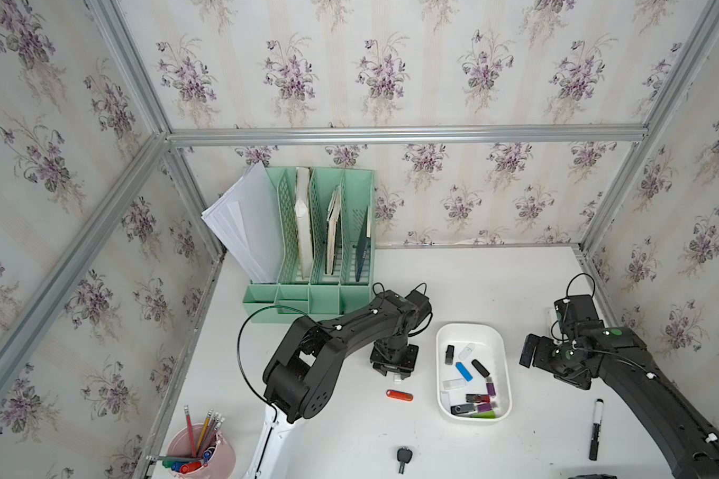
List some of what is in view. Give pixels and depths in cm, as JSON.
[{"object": "pink pen cup", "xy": [181, 449], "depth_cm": 76.7}, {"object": "black car key", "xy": [403, 455], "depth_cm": 80.3}, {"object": "beige notebook in organizer", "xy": [333, 239], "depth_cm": 104.3}, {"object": "white paper stack", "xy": [246, 218], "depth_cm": 96.5}, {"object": "white book in organizer", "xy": [302, 208], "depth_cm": 94.0}]
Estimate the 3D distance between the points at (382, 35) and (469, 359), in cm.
77.3
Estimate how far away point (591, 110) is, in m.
0.955
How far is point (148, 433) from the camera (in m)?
0.902
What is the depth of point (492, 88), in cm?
91.8
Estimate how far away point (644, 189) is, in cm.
102.5
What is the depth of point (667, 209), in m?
0.938
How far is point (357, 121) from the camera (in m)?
0.971
